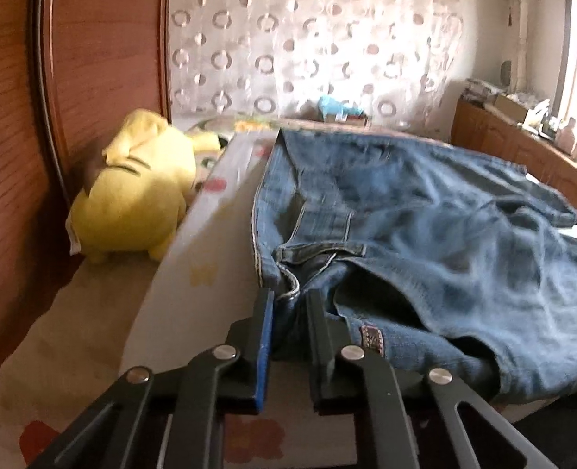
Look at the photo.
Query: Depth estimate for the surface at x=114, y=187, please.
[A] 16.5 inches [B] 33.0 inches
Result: [A]
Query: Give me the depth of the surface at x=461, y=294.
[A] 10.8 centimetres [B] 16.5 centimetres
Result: [B]
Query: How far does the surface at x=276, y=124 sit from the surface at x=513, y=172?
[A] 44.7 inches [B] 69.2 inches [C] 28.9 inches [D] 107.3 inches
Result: [A]
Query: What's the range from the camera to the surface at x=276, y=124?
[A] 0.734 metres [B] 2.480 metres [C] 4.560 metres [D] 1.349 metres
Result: [D]
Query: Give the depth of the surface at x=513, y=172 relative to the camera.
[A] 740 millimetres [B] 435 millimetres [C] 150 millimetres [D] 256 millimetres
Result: [B]
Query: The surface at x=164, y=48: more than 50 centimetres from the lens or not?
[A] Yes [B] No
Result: [A]
